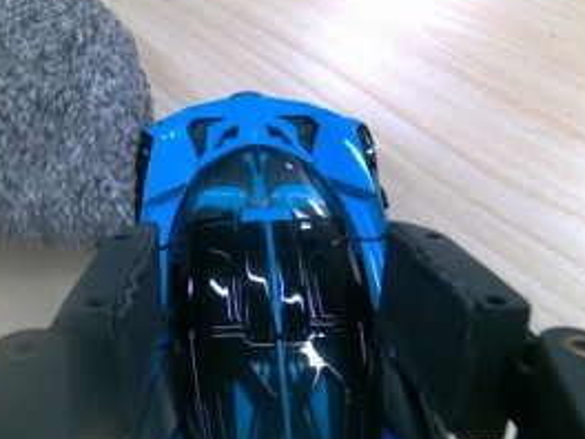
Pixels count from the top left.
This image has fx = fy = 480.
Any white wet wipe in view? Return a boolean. false
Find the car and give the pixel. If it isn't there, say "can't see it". (264, 189)
